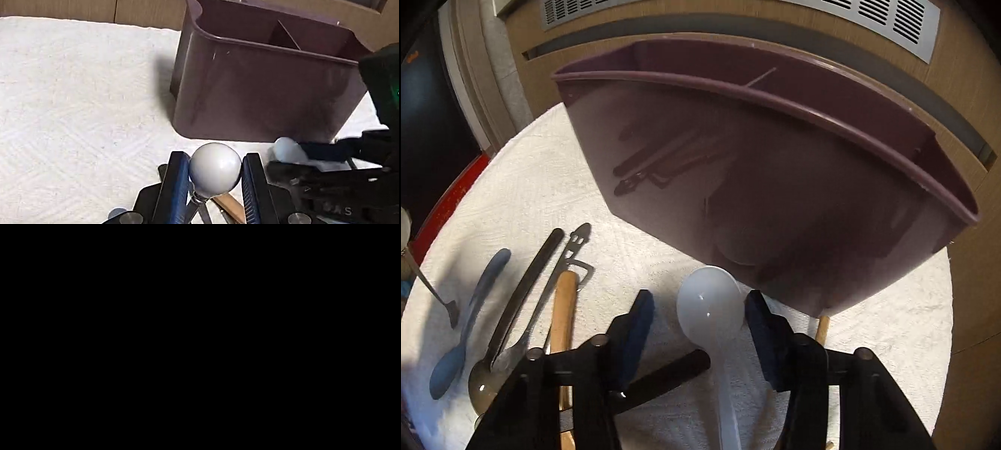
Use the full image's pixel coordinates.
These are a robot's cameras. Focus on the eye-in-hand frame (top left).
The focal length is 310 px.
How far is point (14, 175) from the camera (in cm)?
18.4
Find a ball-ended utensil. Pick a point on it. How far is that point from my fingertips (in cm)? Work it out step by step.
Where the fingertips would meet: at (212, 159), depth ≈ 13.1 cm
Ball-ended utensil: at (215, 164), depth ≈ 10.8 cm
Forward = object depth - fingertip depth = 10.8 - 13.1 = -2.3 cm
Right of the fingertips ≈ 0.1 cm
Down from the fingertips ≈ -0.4 cm
Straight-line distance = √(forward² + right² + down²) = √((-2.3)² + 0.1² + (-0.4)²) = 2.3 cm
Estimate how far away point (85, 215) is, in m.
0.182
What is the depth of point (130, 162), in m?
0.230
